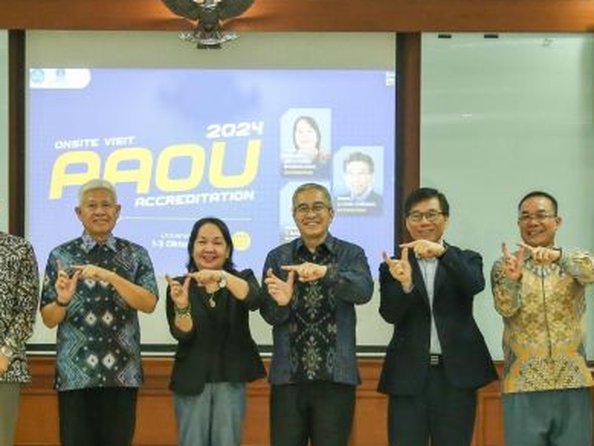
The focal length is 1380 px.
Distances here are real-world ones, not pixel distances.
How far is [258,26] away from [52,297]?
321 centimetres

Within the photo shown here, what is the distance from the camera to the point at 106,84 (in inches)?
330

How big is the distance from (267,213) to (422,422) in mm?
2794

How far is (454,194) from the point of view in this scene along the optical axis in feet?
27.6

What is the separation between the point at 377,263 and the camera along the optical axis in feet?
27.4

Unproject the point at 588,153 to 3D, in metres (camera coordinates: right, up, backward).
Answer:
(1.75, 0.42, -8.46)

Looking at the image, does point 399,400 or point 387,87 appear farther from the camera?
point 387,87

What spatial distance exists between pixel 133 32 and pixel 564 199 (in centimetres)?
279

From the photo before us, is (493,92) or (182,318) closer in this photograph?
(182,318)

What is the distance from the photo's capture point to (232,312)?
229 inches

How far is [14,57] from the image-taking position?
837 cm

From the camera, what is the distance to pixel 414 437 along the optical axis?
5.83 meters

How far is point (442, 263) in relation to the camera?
581 centimetres

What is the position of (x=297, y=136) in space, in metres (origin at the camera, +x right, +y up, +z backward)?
(0.00, 0.52, -8.40)

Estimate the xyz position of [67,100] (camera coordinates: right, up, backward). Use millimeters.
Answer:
(-1392, 748, -8355)

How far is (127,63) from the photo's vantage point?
839 centimetres

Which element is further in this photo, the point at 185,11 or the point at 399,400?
the point at 185,11

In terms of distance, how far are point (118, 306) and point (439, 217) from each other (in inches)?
54.5

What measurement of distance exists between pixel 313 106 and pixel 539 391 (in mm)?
3132

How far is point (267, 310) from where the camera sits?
575 cm

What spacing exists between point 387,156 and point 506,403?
2.81m
